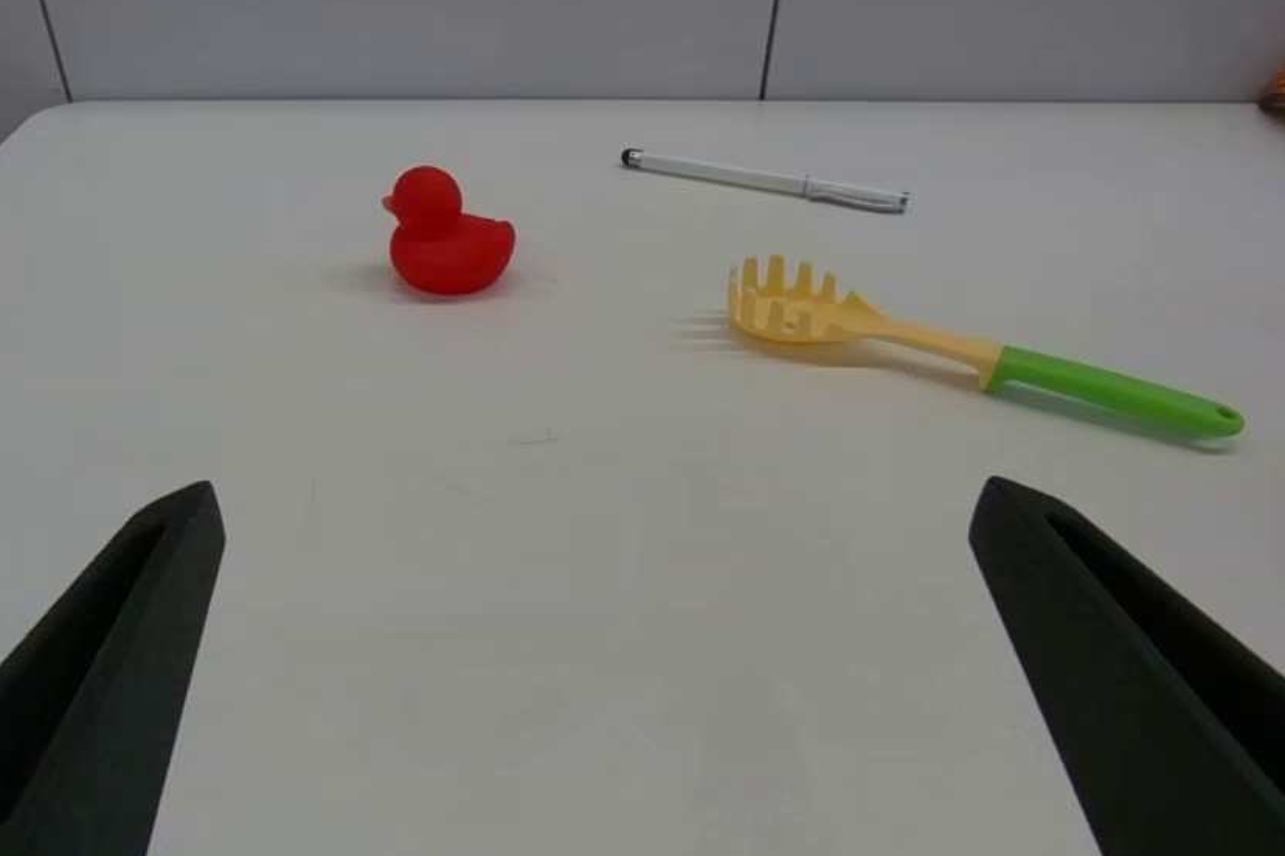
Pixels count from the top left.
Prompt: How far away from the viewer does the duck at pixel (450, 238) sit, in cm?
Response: About 39.1cm from the camera.

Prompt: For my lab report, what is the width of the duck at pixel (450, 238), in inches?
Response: Around 1.5in, I'd say.

